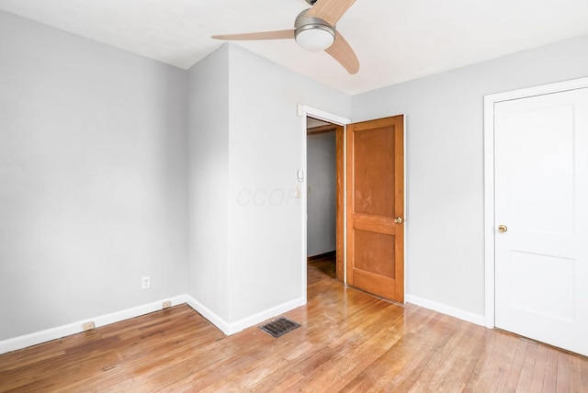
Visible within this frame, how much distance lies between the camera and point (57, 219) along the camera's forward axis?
2348 mm

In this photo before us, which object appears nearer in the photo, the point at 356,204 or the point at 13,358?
the point at 13,358

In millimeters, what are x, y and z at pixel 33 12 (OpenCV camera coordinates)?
(-1978, -1399, 2100)

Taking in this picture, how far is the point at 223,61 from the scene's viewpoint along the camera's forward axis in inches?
98.7

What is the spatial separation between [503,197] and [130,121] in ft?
11.9

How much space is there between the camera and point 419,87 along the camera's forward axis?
309 cm

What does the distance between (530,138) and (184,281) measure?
369 cm

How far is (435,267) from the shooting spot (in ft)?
9.86

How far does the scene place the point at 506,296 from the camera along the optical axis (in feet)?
8.38

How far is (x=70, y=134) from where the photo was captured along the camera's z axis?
2408mm

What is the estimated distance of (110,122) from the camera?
2.61 m

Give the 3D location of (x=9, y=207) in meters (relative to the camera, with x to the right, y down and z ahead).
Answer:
(-2.21, 0.09, 2.15)

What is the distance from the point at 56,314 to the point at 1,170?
125cm

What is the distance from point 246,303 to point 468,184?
2.47 meters

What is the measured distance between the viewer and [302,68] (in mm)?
2902

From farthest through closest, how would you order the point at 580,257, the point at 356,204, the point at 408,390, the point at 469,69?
the point at 356,204
the point at 469,69
the point at 580,257
the point at 408,390

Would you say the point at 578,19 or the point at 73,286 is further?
the point at 73,286

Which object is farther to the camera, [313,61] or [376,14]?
[313,61]

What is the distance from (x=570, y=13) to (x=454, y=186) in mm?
1527

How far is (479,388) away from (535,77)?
253 centimetres

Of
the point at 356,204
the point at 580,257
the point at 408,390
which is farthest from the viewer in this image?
the point at 356,204

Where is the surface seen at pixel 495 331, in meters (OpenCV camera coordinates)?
(1.85, 1.25, 2.54)

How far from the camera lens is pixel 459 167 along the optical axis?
2.81 m
